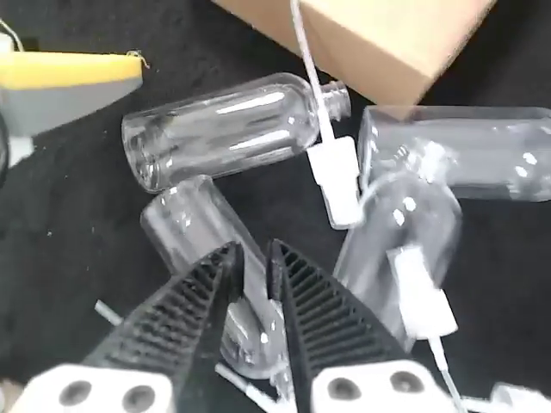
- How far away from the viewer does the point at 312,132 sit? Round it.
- About 0.19 m
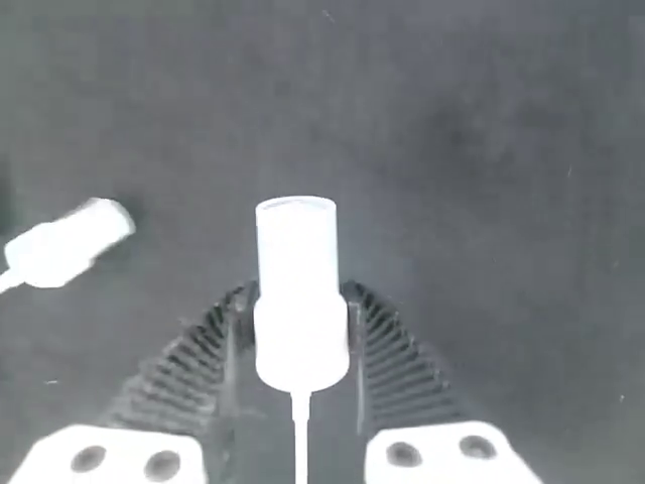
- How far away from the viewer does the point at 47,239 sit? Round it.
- About 0.18 m
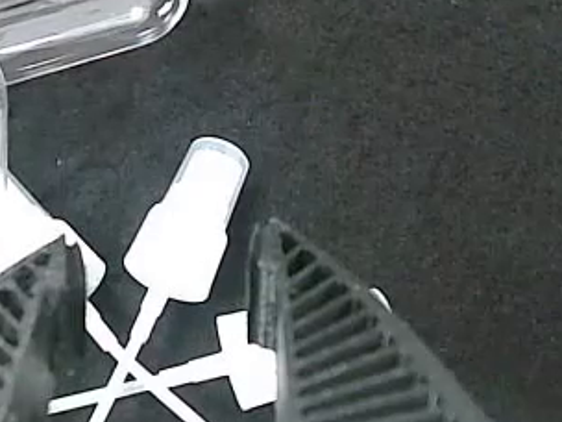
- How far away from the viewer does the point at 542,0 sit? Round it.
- About 0.27 m
